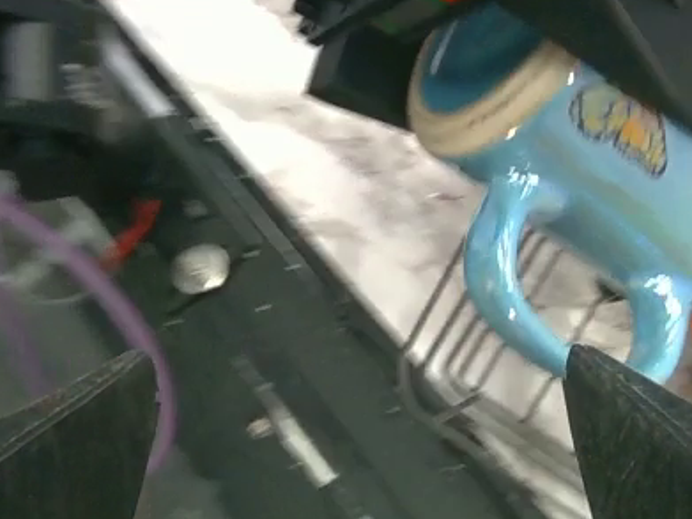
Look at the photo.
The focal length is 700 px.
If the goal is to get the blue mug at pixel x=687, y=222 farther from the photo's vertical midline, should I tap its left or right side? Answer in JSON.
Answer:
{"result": "left"}
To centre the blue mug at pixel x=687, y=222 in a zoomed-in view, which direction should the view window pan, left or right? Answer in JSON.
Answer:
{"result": "right"}
